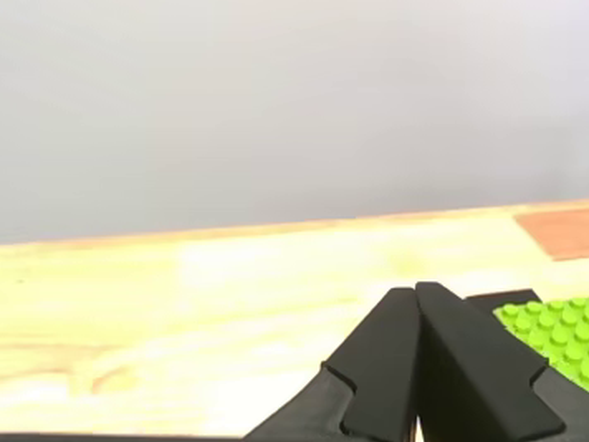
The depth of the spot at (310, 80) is 0.586 m.
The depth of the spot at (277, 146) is 0.612 m.
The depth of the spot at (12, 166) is 0.592 m.
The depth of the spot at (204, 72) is 0.572 m.
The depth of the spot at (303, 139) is 0.612 m.
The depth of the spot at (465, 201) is 0.663 m.
